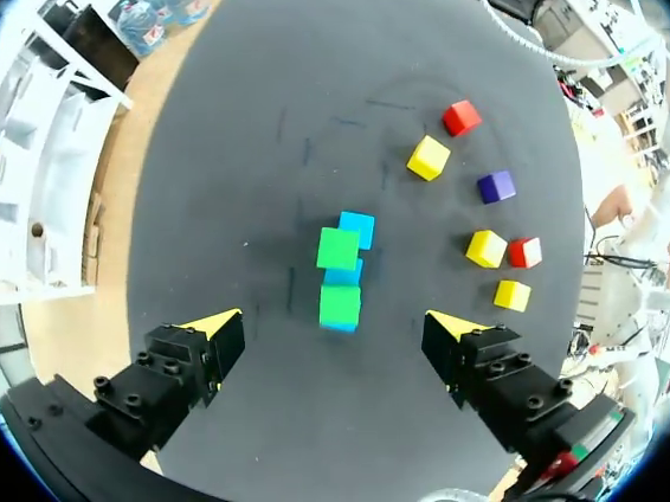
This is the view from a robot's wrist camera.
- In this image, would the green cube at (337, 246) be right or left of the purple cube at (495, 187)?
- left
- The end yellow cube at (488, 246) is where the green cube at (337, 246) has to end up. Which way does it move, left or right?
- right
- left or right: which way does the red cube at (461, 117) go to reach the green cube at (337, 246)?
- left
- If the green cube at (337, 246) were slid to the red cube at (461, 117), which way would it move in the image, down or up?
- up
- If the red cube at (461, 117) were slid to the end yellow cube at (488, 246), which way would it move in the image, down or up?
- down
